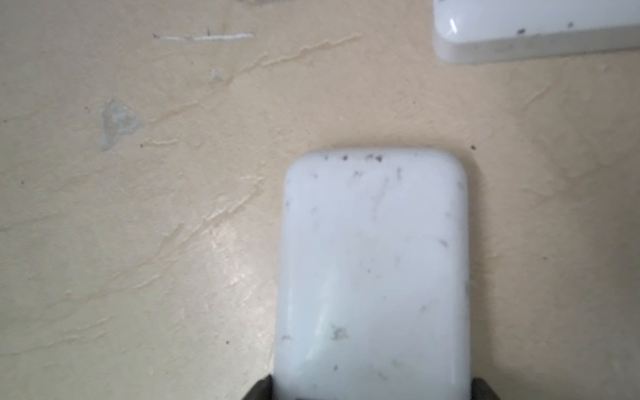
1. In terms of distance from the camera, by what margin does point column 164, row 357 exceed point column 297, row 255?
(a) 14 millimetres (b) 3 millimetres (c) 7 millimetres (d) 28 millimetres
d
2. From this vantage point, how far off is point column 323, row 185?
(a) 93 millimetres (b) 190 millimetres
a
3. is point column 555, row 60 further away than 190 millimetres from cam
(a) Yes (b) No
b
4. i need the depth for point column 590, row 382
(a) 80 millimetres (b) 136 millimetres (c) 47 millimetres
a
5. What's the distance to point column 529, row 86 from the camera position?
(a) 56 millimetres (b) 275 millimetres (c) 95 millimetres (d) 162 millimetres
c
